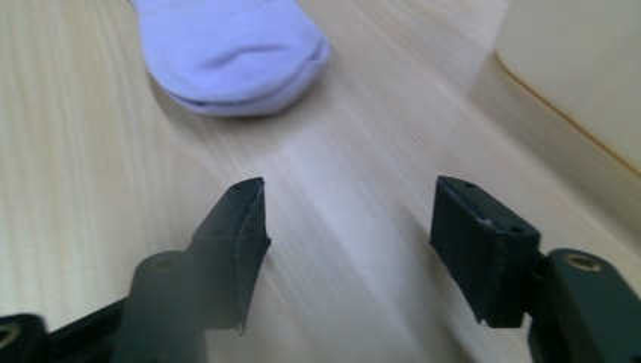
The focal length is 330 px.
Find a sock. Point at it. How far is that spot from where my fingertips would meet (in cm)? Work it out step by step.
Where the fingertips would meet: at (346, 200), depth ≈ 11.2 cm
Sock: at (236, 52), depth ≈ 15.2 cm
Ahead = object depth - fingertip depth = 15.2 - 11.2 = 4.0 cm
Right of the fingertips ≈ -4.8 cm
Down from the fingertips ≈ -6.7 cm
Straight-line distance = √(ahead² + right² + down²) = √(4.0² + (-4.8)² + (-6.7)²) = 9.2 cm
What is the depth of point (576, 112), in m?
0.132
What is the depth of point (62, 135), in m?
0.143
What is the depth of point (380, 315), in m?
0.100
